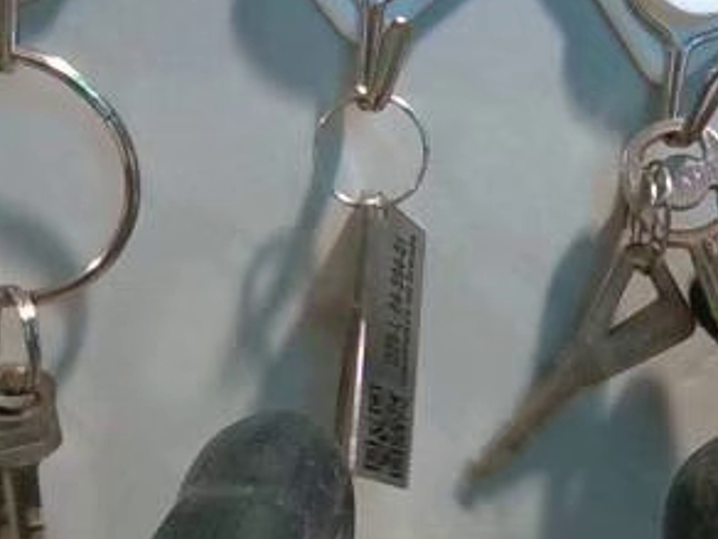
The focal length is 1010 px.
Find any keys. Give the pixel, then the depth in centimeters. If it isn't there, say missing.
(643, 276), 19 centimetres
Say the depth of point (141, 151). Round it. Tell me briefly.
Roughly 17 centimetres from the viewpoint.
